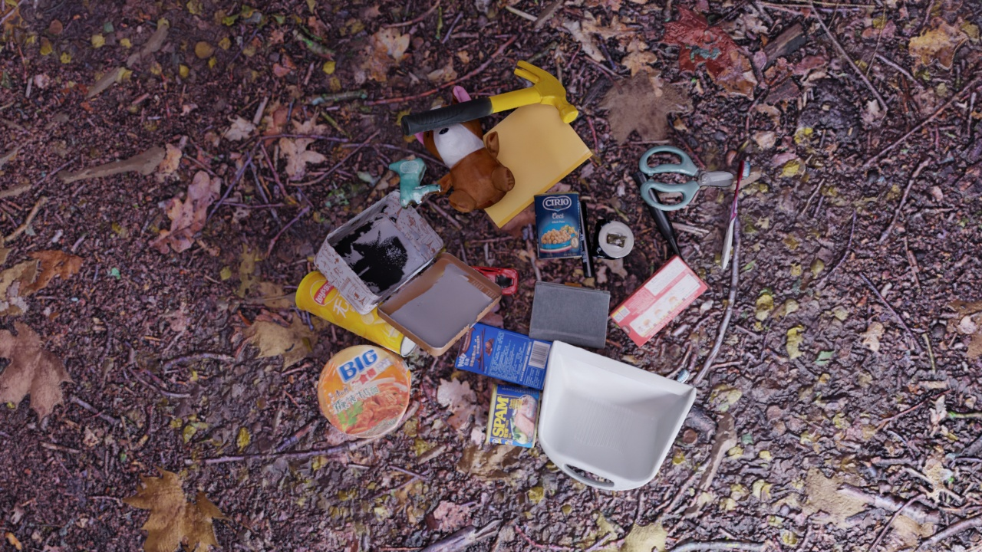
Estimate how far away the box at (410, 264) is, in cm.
113.7
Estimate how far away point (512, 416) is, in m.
1.17
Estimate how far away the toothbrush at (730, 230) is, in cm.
119.3
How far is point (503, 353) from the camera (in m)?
1.20
